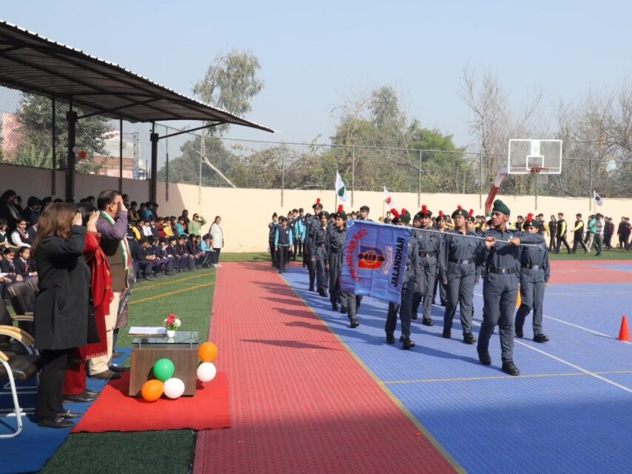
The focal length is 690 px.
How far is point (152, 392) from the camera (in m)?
7.02
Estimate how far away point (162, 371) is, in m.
7.18
